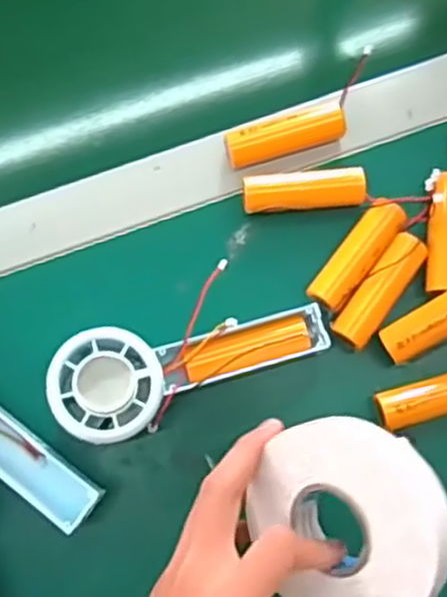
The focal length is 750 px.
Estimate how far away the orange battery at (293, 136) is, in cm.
45.4
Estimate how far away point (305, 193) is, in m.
0.440
